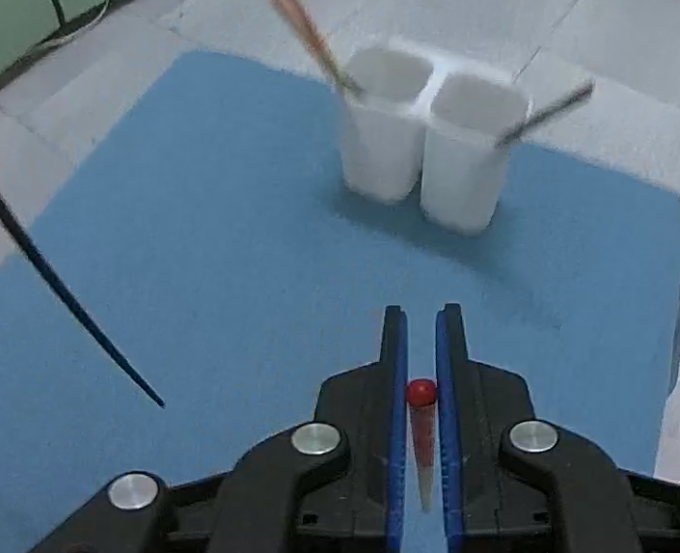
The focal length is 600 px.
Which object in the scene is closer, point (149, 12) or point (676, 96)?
point (676, 96)

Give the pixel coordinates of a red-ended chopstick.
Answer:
(421,426)

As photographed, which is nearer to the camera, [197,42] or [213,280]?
[213,280]

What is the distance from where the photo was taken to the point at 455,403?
3.87 inches

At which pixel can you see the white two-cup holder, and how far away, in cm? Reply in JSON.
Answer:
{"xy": [425, 146], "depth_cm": 44.8}

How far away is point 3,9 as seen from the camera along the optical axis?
51.13 inches

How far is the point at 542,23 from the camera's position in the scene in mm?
1509

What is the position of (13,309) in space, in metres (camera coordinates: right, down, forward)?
(-0.298, 0.041, 0.485)

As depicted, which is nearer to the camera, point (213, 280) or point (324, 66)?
point (324, 66)

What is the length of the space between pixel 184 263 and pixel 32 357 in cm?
16.3

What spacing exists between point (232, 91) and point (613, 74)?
1.183 m

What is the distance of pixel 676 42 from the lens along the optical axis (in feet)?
4.795

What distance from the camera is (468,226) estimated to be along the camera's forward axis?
507 mm

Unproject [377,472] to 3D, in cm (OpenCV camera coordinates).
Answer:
(0.5, 2.9, 8.5)

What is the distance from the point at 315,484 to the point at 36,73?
1737 mm

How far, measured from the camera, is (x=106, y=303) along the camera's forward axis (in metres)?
0.487

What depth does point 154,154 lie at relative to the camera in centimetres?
57.8

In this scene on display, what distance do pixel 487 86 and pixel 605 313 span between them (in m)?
0.213

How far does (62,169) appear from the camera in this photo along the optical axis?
1265 mm
